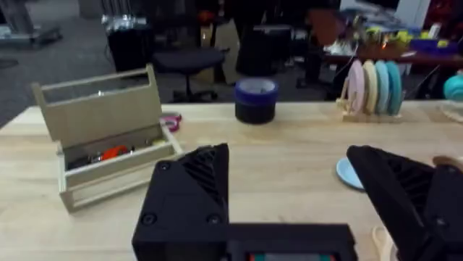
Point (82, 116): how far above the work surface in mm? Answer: About 93 mm
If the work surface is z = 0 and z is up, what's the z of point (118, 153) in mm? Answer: About 38 mm
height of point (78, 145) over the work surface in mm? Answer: About 43 mm
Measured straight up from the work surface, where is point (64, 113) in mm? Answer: About 106 mm
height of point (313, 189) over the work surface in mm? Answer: About 0 mm
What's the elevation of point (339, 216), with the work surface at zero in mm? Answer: About 0 mm
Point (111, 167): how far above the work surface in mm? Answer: About 33 mm
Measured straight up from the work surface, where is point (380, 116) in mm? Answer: About 16 mm
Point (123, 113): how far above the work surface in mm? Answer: About 83 mm
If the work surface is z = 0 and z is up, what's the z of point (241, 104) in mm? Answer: About 48 mm
